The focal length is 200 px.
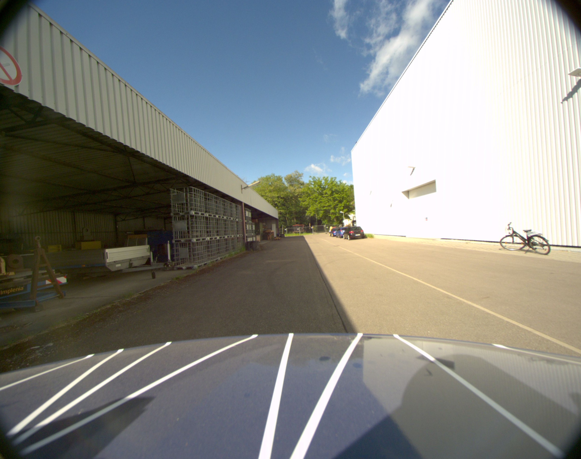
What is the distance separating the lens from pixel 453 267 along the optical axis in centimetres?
704

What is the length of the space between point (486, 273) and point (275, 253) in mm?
10950

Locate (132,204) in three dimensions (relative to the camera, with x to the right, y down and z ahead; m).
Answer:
(-14.09, -2.40, 18.09)

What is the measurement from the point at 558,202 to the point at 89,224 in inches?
1186

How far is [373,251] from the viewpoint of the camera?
12920 mm

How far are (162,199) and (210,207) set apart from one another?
10.6 metres

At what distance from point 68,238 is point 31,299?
60.5 feet

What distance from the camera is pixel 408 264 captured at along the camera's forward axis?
840 centimetres

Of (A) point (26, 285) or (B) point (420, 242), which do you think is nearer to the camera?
(A) point (26, 285)

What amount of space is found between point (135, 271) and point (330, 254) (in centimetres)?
970

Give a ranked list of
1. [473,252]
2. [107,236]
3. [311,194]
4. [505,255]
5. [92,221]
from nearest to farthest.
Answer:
[505,255] < [473,252] < [92,221] < [107,236] < [311,194]

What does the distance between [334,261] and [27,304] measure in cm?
925

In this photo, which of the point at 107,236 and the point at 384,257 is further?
the point at 107,236

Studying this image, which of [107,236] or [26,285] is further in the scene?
[107,236]

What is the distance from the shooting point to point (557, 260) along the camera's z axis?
666cm

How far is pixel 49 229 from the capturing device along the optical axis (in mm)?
15331

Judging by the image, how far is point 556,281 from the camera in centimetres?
491

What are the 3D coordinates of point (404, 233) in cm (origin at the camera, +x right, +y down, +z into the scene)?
(1082, 13, 1956)

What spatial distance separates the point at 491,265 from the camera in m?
6.95

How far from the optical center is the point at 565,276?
520 centimetres

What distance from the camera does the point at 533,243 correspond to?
23.6ft

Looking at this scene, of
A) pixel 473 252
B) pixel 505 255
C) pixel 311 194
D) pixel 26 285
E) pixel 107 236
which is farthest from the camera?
pixel 311 194

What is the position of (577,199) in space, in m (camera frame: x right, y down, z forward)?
(10.15, -1.14, 7.25)
